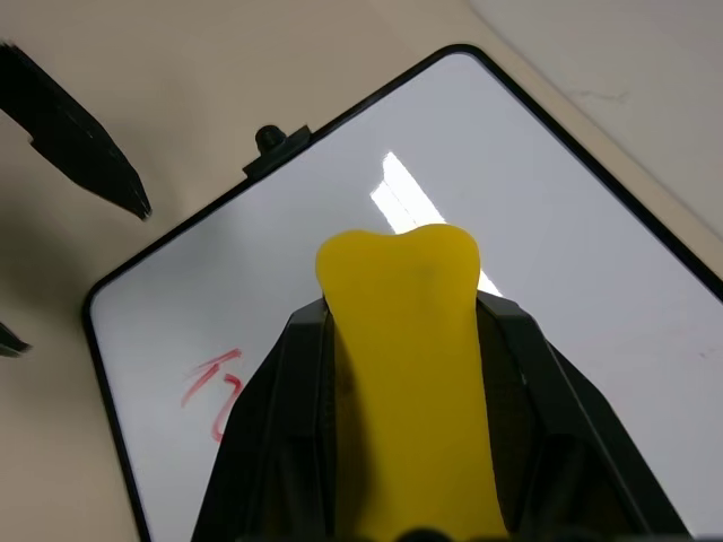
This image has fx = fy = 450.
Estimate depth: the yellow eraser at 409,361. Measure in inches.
About 3.4 in.
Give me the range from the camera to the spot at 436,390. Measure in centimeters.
Depth: 8.5 cm.
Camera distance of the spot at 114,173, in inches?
I'd estimate 6.1 in.
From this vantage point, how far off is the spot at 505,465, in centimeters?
Estimated at 7.3 cm.
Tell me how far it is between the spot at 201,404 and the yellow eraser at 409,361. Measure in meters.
About 0.104 m, straight-line.
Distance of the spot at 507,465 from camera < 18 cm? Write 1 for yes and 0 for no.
1
